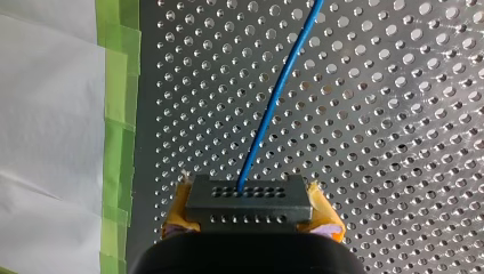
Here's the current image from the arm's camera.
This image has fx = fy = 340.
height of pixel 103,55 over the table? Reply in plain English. It's 0.0 cm up.
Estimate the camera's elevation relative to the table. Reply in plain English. It's 32.3 cm up.
